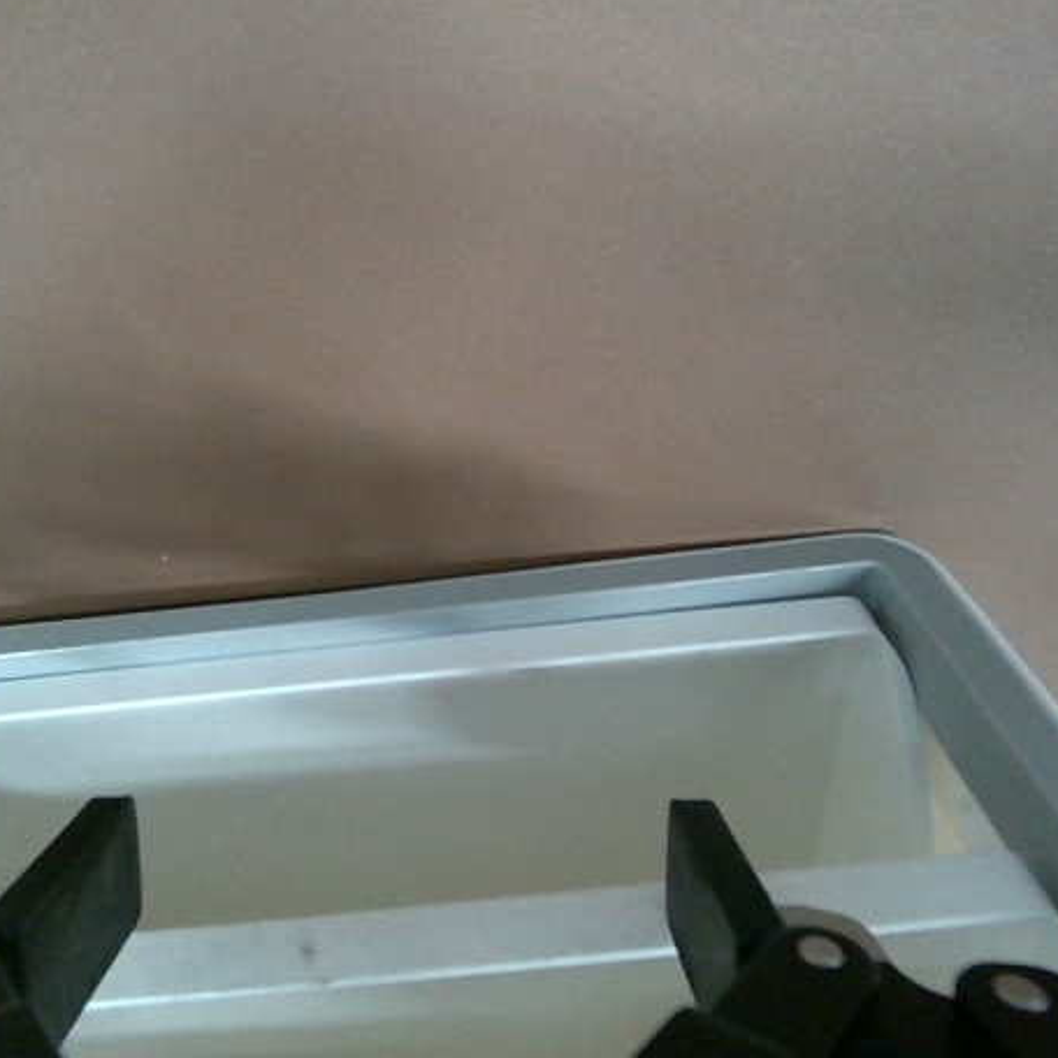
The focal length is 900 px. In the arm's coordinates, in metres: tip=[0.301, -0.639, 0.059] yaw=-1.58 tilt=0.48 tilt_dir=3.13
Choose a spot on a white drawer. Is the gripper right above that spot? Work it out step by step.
White drawer: at (363, 757)
Going straight down, the gripper lands at: (403, 851)
Gap right in the picture ≈ -0.013 m
Gap up in the picture ≈ -0.021 m (as if seen from straight overhead; perspective puts the point's pixel above the landing spot)
Picture right, in the arm's axes = (cos(yaw), sin(yaw)) = (cos(-1.58), sin(-1.58)) = (-0.009, -1.000)
Picture up, in the arm's axes = (-sin(yaw), cos(yaw)) = (1.000, -0.009)
Move = gap right · picture right + gap up · picture up = -0.013 · (-0.009, -1.000) + (-0.021) · (1.000, -0.009) = (-0.021, 0.013) m
Goal = tip + move = (0.301, -0.639) + (-0.021, 0.013) = (0.280, -0.626) m
Distance to move = √((-0.021)² + 0.013²) = 0.025 m
Lined up (within 0.02 m)? 0.025 ≥ 0.02, so no
